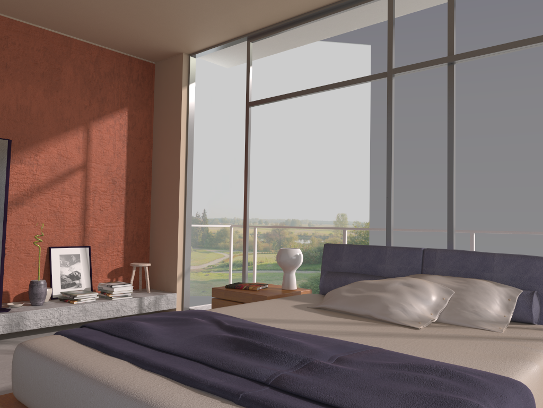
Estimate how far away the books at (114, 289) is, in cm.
519.6
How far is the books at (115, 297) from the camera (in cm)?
519.2
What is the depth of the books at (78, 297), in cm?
491.1
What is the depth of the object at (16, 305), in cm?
451.2
